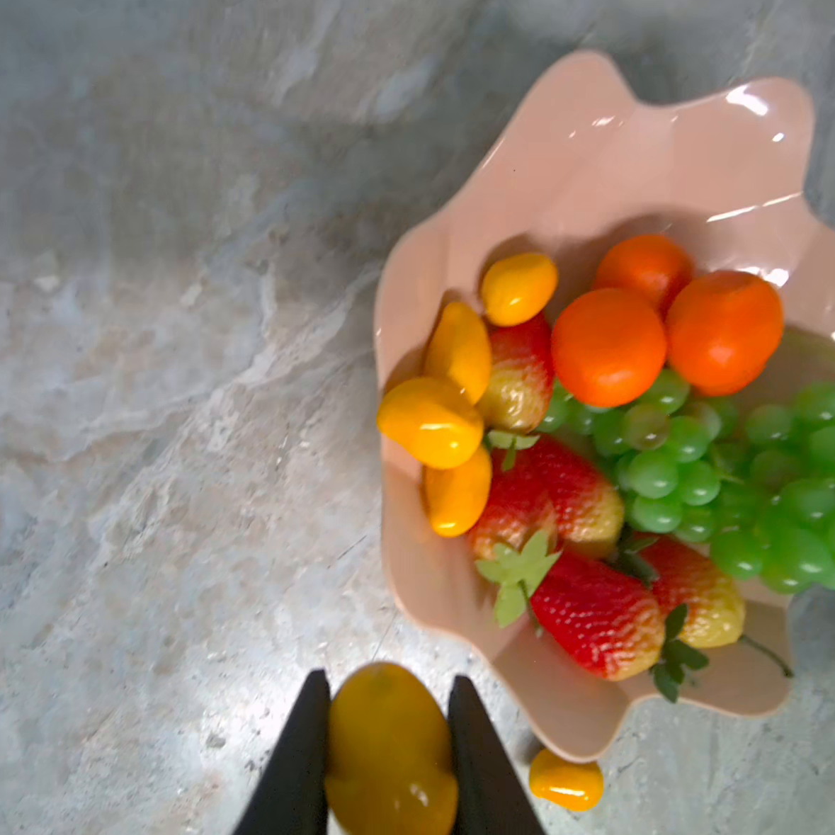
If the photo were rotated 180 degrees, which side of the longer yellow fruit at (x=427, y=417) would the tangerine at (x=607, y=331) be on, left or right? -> left
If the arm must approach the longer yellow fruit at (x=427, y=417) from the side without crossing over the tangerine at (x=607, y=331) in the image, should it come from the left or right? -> left
